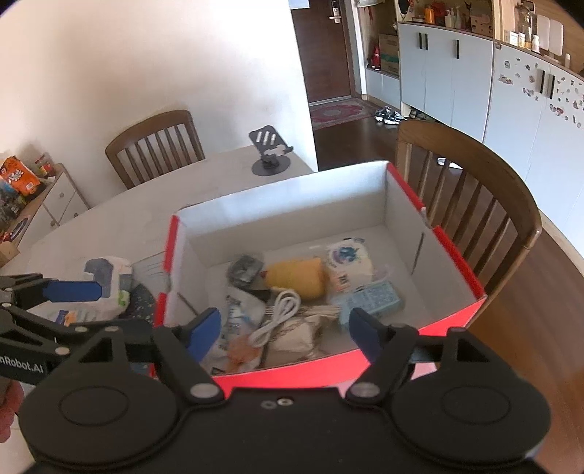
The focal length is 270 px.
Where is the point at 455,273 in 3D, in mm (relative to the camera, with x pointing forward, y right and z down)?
(210, 153, 21)

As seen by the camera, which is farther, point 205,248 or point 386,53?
point 386,53

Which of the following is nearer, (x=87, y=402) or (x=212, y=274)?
(x=87, y=402)

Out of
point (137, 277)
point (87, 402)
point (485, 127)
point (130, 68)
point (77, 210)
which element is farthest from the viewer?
point (485, 127)

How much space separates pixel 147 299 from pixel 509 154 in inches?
78.03

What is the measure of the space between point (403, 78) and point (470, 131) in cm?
85.6

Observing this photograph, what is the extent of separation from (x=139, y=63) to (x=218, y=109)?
45.0 centimetres

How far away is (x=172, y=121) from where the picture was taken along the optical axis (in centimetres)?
104.3

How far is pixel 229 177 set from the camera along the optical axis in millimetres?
559

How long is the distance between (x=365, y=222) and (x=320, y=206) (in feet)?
0.255

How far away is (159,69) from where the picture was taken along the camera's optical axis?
0.899 meters

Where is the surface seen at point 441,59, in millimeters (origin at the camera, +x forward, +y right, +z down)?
(1383, 1144, -1400)

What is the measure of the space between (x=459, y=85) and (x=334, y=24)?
1.614m

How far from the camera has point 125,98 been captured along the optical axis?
93.0 centimetres

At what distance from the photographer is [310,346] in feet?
0.793

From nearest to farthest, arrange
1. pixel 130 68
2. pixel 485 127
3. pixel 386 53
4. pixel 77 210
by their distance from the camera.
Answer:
pixel 130 68, pixel 77 210, pixel 485 127, pixel 386 53

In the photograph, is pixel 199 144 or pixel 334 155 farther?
pixel 334 155

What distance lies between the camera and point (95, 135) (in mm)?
984

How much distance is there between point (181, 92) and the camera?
3.327 feet

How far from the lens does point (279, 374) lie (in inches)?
7.23

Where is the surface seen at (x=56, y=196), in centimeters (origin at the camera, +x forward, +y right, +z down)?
(90.6, -106.4, -24.7)

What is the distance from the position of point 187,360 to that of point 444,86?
7.469ft

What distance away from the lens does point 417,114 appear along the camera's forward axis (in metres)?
2.089
